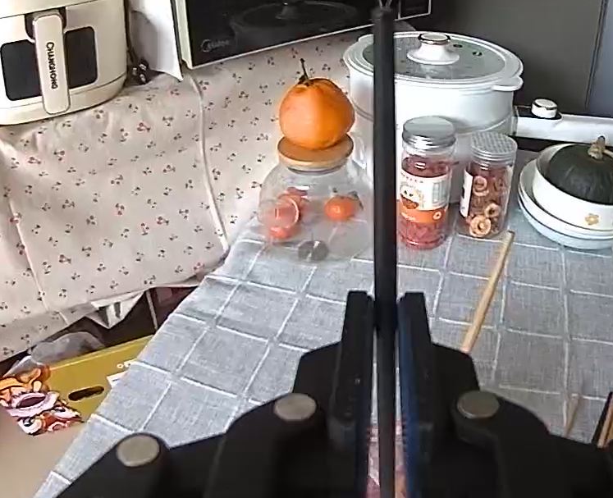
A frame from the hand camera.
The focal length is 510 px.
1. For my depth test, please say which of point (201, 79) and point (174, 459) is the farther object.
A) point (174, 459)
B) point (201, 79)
B) point (201, 79)
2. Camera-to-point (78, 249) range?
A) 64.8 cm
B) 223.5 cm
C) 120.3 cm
A) 64.8 cm
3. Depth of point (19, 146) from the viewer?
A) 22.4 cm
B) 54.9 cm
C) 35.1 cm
B) 54.9 cm
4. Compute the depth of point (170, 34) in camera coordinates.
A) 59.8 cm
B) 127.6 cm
A) 59.8 cm
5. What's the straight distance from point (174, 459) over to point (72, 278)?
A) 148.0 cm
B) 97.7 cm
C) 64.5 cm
C) 64.5 cm
